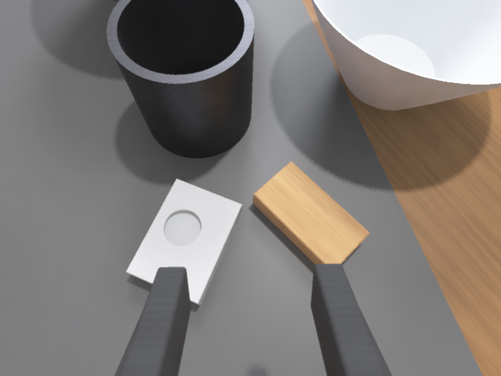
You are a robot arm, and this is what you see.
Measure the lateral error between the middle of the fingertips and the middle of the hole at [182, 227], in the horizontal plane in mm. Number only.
56
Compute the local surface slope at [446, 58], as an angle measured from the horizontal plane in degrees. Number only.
60
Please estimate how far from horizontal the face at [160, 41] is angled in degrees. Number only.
90
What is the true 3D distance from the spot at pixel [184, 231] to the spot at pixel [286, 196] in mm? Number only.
63
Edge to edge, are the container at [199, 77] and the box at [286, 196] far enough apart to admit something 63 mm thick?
no
